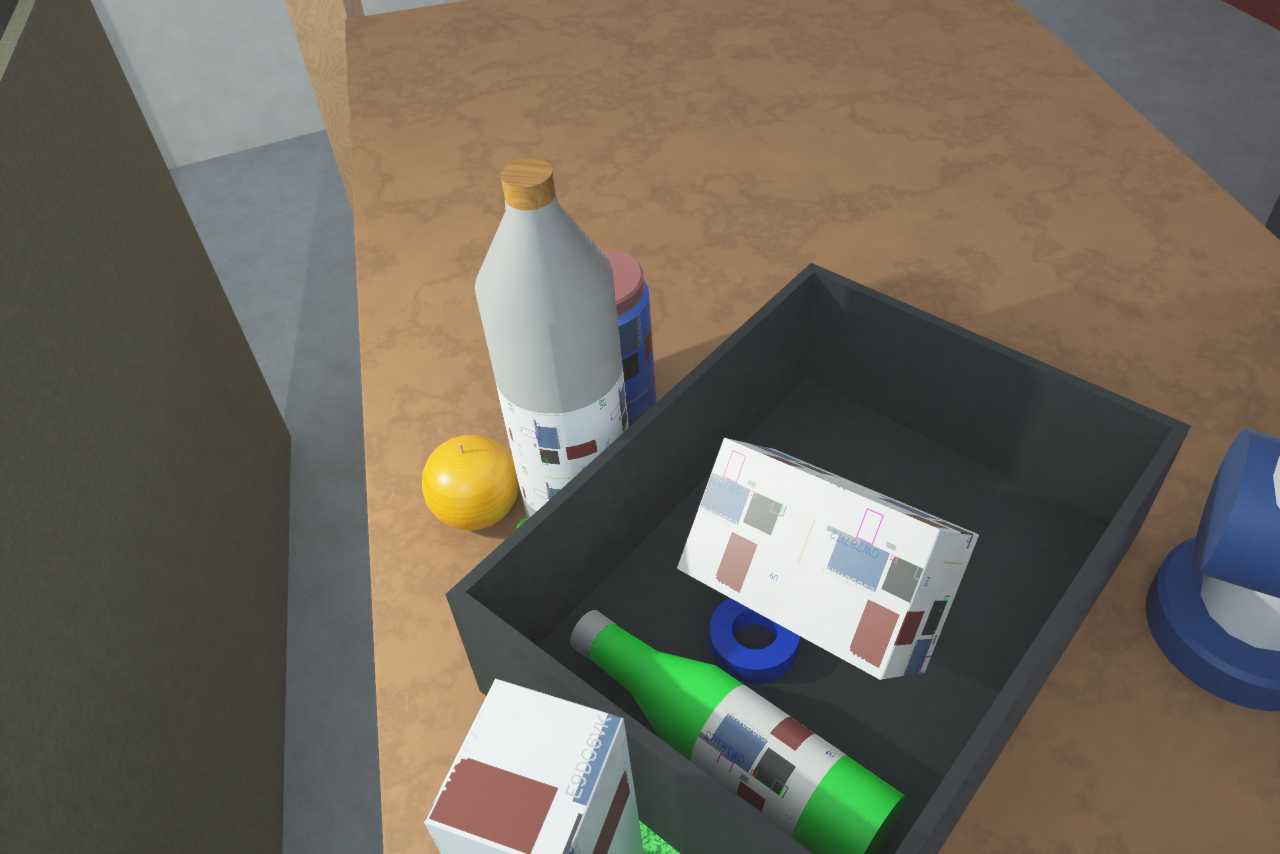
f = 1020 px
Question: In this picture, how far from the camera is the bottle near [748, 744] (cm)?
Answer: 60.6

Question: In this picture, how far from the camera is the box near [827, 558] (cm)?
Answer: 63.3

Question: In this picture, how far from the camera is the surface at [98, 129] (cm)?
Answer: 130.3

